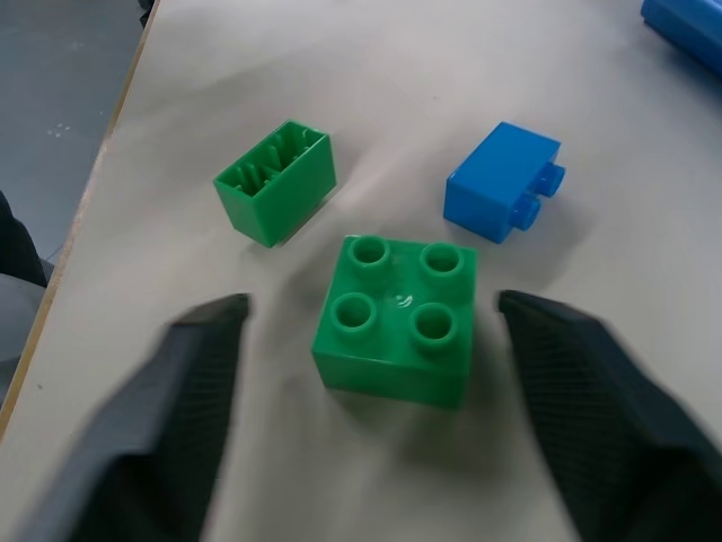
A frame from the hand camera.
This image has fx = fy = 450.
At what distance from the camera does point 449,199 appear? -> 128 mm
Which one is more in the foreground, point 134,98 or point 446,159? -> point 446,159
Which of these is closer to the viewer: point 450,335 or point 544,204? -> point 450,335
Quick sanity check: point 396,127 more than 75 mm out from the camera? -> yes
Where along the depth axis is point 284,29, counting from the camera? -> 218 mm
